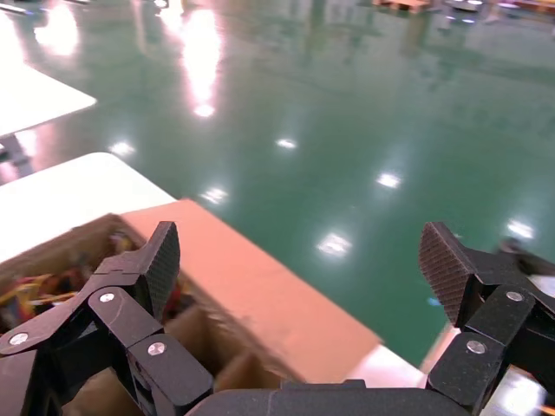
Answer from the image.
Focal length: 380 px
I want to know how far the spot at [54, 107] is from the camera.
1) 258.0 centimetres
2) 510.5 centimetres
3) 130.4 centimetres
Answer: 3)
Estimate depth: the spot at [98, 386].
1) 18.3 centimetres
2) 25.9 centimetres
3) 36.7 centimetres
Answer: 3)
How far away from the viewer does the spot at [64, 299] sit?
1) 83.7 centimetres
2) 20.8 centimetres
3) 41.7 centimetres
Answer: 3)
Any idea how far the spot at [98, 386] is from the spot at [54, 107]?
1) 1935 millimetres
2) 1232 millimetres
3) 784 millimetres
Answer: 2)
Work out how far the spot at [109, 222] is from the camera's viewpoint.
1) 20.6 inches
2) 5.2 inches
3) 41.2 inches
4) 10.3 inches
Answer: 1)
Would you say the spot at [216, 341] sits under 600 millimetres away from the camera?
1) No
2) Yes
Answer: 2)
